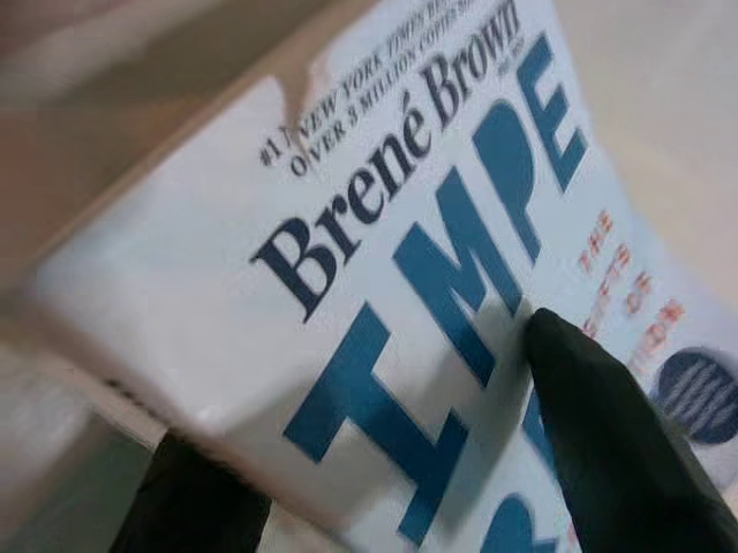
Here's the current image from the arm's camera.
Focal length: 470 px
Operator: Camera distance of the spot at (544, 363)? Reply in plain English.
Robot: The depth of the spot at (544, 363) is 9.4 cm.
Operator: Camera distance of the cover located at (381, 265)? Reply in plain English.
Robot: The depth of the cover located at (381, 265) is 7.5 cm.
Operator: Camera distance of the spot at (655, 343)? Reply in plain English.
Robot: The depth of the spot at (655, 343) is 13.5 cm.
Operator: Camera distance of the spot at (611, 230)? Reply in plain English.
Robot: The depth of the spot at (611, 230) is 12.8 cm.
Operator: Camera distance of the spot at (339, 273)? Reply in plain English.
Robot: The depth of the spot at (339, 273) is 6.9 cm.
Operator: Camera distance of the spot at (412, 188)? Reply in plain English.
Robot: The depth of the spot at (412, 188) is 8.1 cm.
